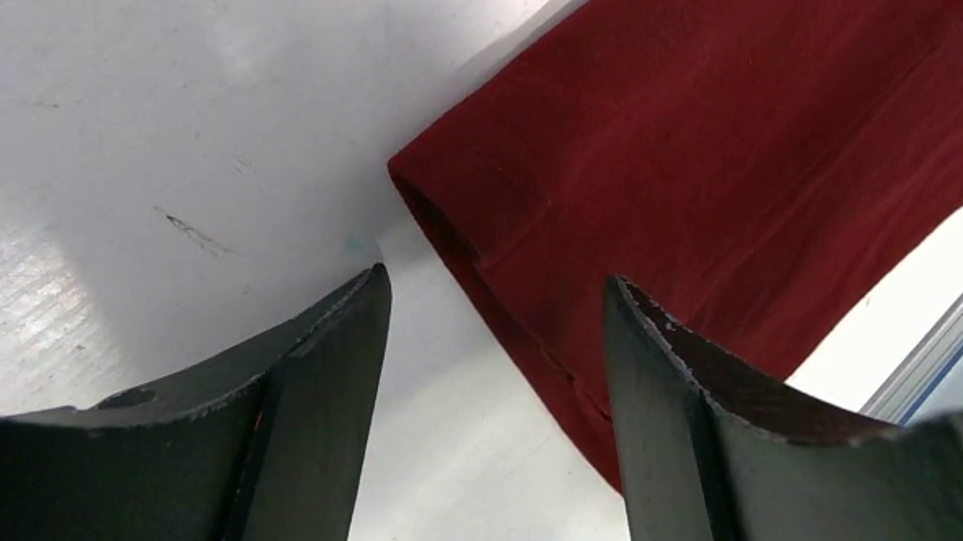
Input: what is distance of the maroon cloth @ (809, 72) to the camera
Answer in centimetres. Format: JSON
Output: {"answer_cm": 20.7}
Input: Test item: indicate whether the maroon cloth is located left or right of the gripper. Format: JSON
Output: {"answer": "right"}
